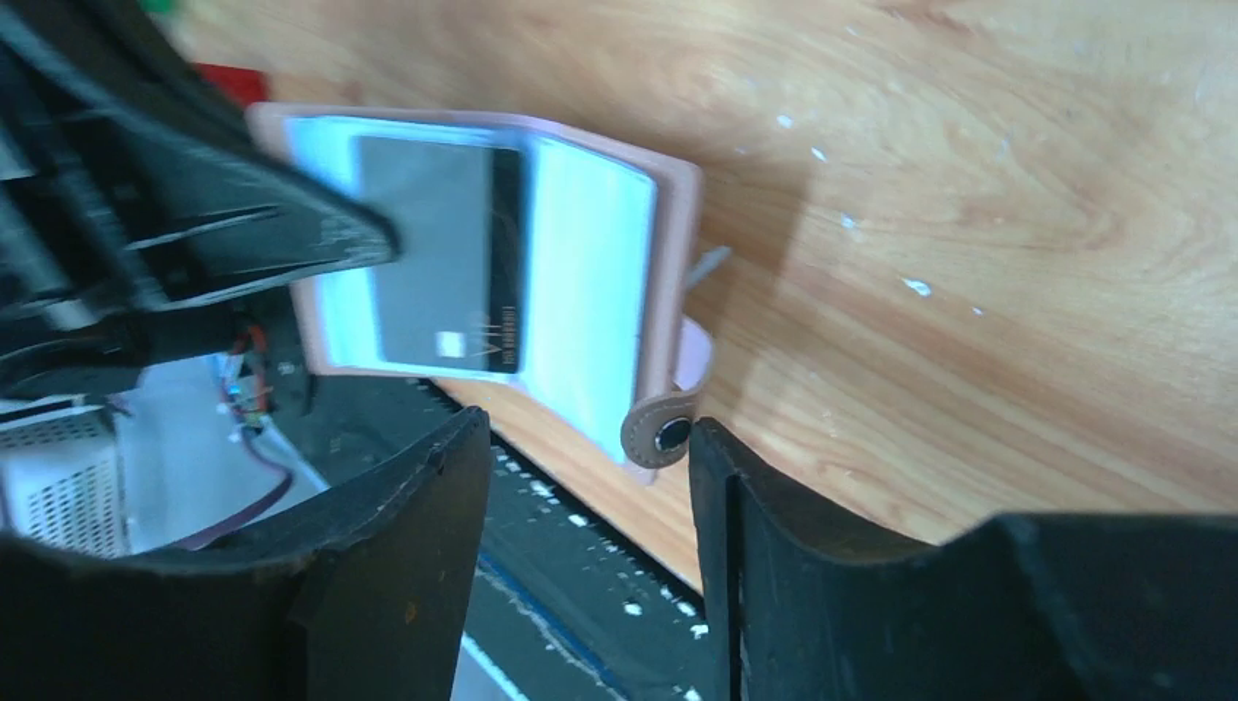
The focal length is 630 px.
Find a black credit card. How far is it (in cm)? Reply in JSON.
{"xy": [444, 189], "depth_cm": 20.3}
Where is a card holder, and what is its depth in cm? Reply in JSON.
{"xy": [676, 343], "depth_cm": 18.2}
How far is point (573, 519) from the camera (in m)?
0.273
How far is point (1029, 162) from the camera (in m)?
0.149
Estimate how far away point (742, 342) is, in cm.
20.5
